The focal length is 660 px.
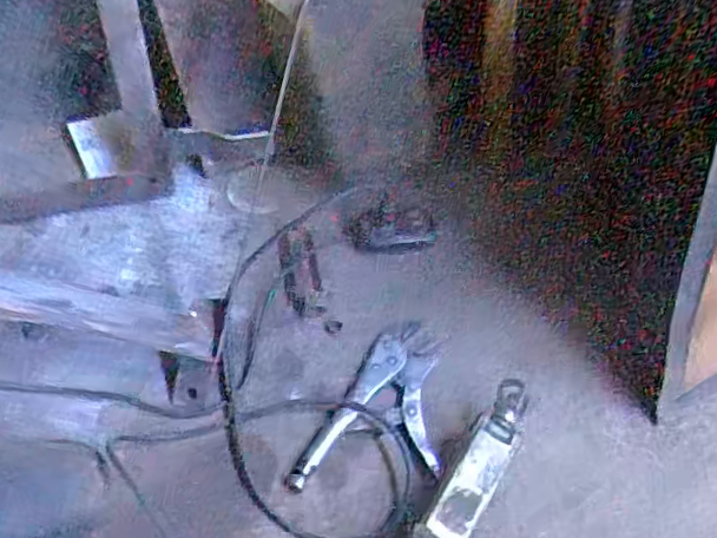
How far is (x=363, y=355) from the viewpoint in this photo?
691 mm

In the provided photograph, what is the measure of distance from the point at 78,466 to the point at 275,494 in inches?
6.88

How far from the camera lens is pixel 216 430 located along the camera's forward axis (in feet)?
2.11

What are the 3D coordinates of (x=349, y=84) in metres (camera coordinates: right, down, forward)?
(-0.009, -0.194, 0.694)

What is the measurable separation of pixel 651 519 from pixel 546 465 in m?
0.11

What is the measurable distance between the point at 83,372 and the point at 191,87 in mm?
334

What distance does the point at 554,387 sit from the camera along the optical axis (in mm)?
676

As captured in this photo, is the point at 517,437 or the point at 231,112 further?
the point at 231,112

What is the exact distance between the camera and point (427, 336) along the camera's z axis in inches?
27.85

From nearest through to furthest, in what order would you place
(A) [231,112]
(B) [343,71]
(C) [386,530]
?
(C) [386,530] < (B) [343,71] < (A) [231,112]

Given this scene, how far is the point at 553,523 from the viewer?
621 millimetres

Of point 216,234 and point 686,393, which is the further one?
point 216,234

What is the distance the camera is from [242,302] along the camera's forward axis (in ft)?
2.38

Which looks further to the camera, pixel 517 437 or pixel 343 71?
pixel 343 71

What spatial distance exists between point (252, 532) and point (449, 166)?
16.58 inches

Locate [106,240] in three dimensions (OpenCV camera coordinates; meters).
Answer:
(-0.290, -0.033, 0.762)

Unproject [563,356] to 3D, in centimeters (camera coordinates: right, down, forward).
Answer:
(21.4, 9.2, 69.3)

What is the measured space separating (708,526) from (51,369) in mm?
653

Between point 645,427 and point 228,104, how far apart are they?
1.866 feet

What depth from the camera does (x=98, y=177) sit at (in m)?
0.80

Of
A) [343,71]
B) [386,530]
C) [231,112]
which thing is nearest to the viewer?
[386,530]

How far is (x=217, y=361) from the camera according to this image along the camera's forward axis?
2.109 ft

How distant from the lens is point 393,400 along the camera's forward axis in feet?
2.18
